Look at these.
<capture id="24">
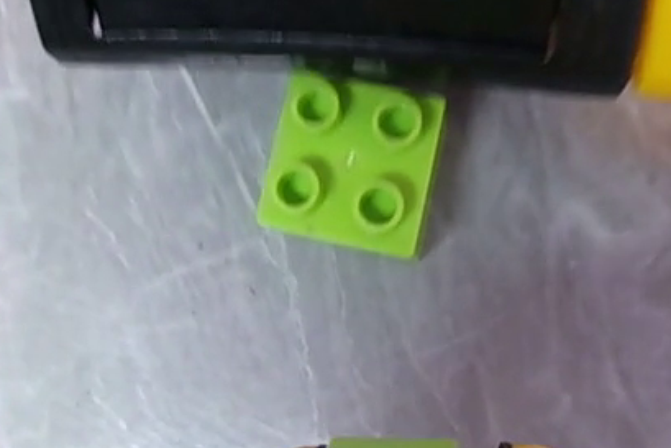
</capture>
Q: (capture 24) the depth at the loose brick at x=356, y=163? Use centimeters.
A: 13.2 cm
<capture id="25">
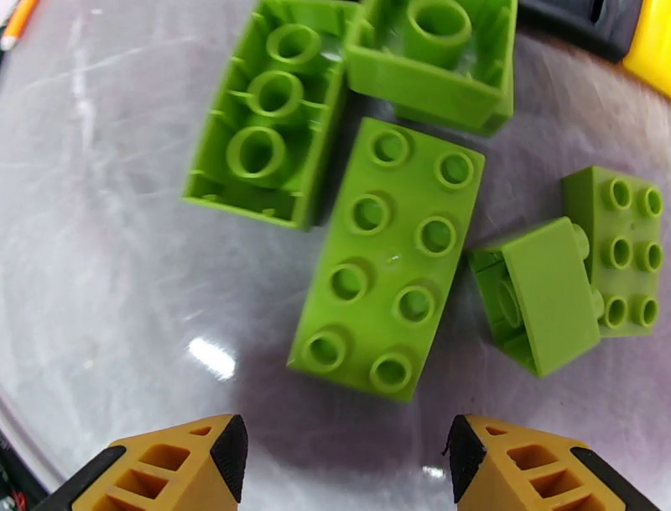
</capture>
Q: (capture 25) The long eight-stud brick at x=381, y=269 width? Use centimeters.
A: 3.0 cm
